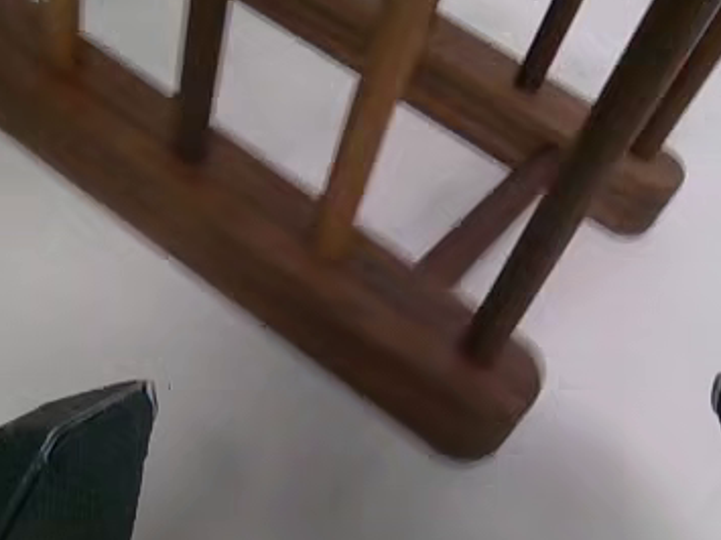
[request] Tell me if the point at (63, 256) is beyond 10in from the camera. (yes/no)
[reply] No.
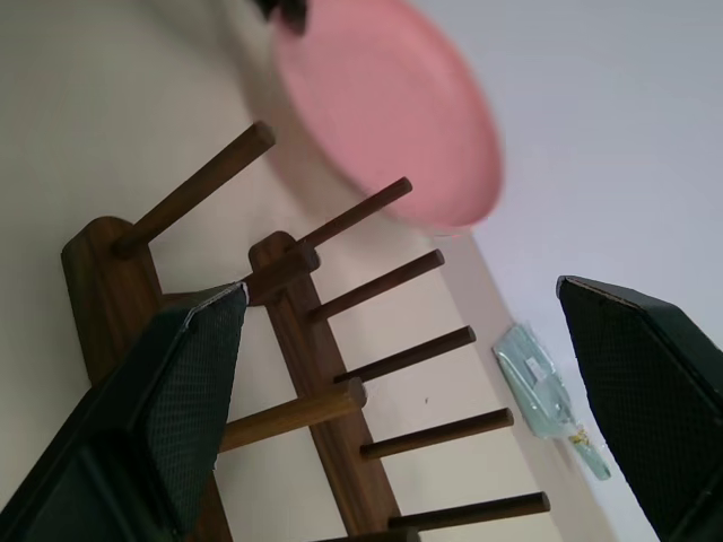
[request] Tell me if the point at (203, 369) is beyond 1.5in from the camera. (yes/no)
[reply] Yes.
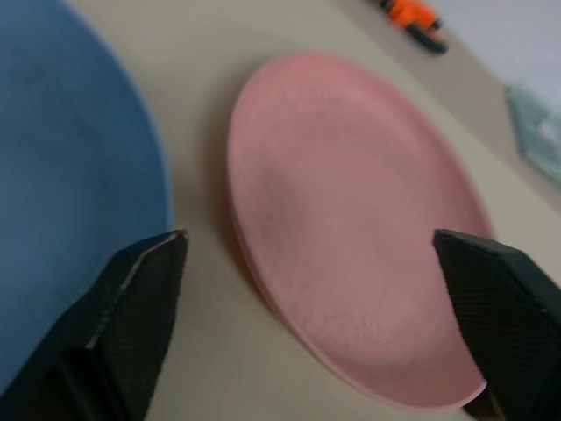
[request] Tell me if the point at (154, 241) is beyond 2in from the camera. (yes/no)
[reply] Yes.
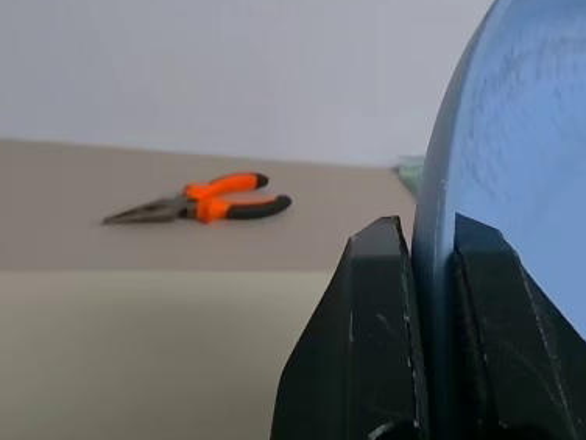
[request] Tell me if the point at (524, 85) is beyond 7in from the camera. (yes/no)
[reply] No.
